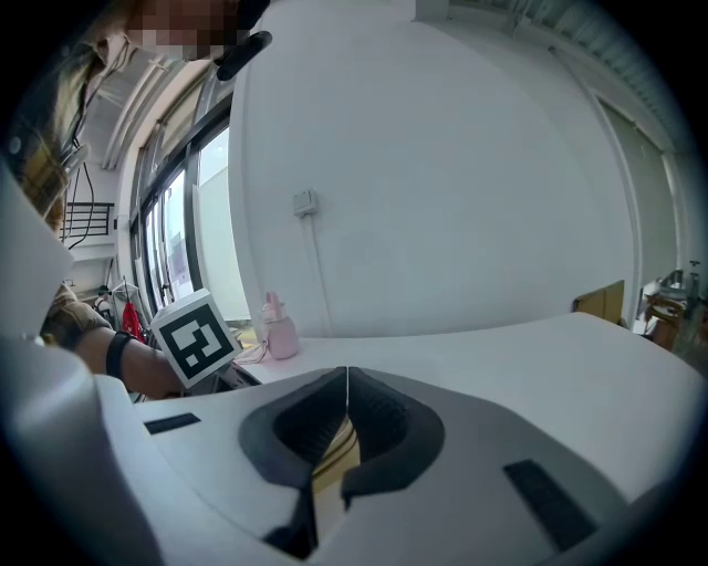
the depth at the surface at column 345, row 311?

60.4 centimetres, roughly.

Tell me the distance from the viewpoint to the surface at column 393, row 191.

Around 50.7 centimetres.

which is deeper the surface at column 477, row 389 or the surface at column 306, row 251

The surface at column 306, row 251 is further away.

